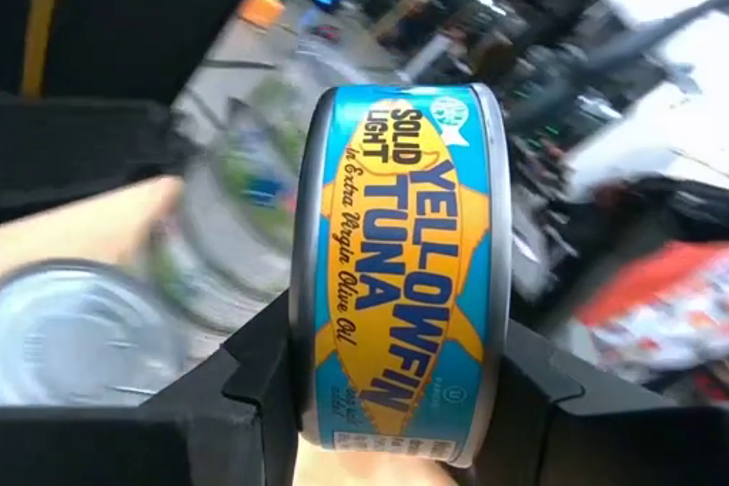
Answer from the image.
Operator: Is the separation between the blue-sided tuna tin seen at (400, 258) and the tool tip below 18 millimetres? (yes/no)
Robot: no
